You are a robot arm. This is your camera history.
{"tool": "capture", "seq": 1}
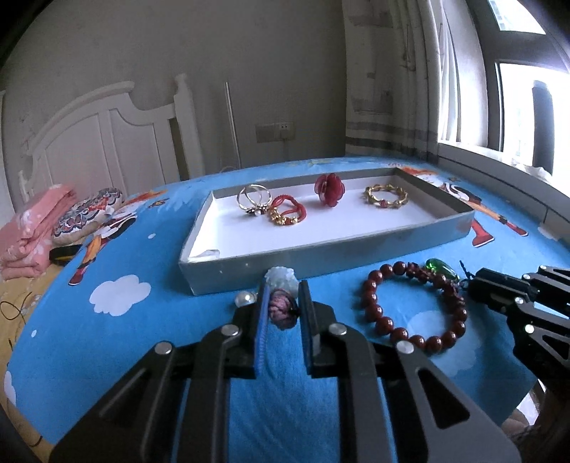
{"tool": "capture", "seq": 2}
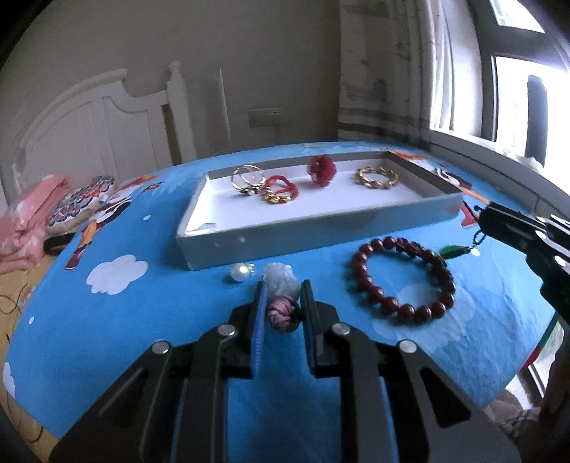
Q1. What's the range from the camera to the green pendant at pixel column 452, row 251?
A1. It's 14.3 cm away.

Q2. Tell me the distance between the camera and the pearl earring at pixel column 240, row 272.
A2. 15.4 cm from the camera.

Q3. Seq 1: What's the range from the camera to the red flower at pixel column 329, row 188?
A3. It's roughly 26.7 cm from the lens.

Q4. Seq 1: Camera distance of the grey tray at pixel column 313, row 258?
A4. It's 16.0 cm away.

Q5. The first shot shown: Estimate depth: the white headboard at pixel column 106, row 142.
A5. It's about 75.1 cm away.

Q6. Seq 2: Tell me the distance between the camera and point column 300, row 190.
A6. 27.7 cm, roughly.

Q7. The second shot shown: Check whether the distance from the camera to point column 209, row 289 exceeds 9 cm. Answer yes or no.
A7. yes

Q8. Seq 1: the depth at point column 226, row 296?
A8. 16.3 cm.

